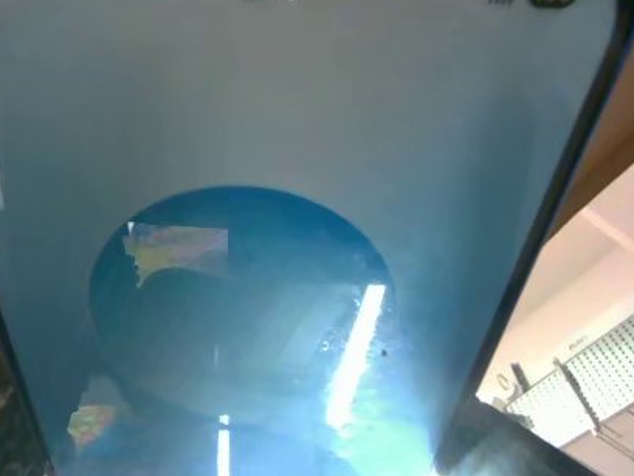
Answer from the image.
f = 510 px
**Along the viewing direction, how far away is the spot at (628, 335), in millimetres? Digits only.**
2749

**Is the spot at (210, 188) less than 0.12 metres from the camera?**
yep

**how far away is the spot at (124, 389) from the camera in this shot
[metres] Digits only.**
0.078

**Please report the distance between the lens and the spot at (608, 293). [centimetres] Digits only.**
282.9

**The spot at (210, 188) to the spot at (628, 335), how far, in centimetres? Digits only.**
315.6

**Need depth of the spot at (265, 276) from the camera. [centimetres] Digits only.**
6.9

